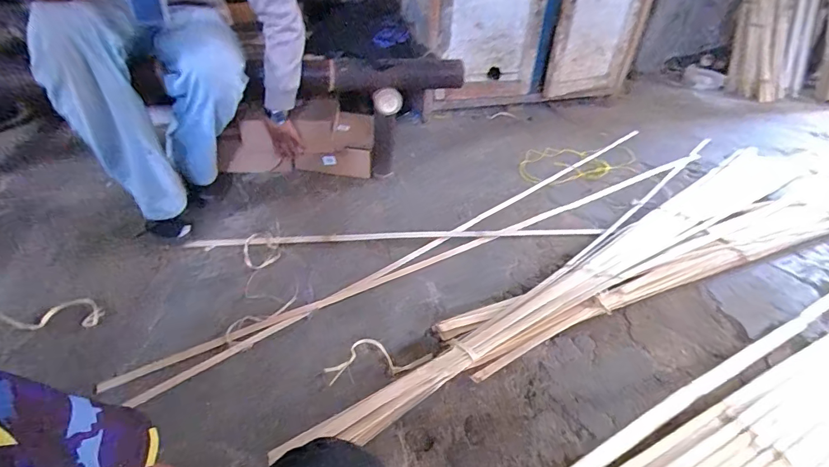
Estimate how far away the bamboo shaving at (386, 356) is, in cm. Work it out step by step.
Endpoints: (322, 371), (433, 353)
Physical size ≈ 22.5 cm
Size in pixels = √((433 − 322)² + (371 − 353)²) = 112 px
Focal length ≈ 420 px
Distance from the camera = focal length × physical size / size in pixels = 420 × 22.5 / 112 = 84.4 cm
